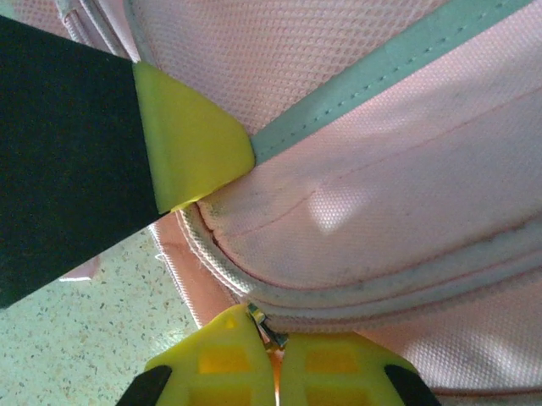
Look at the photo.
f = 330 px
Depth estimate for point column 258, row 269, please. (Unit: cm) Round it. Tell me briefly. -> The depth of point column 258, row 269 is 9 centimetres.
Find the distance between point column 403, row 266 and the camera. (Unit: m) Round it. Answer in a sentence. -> From the lens, point column 403, row 266 is about 0.07 metres away.
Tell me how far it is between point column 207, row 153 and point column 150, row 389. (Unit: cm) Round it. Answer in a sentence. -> A straight line from point column 207, row 153 to point column 150, row 389 would be 5 centimetres long.
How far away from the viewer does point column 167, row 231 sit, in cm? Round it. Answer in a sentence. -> The camera sees point column 167, row 231 at a depth of 13 centimetres.
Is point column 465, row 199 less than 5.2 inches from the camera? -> yes
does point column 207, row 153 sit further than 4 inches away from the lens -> no
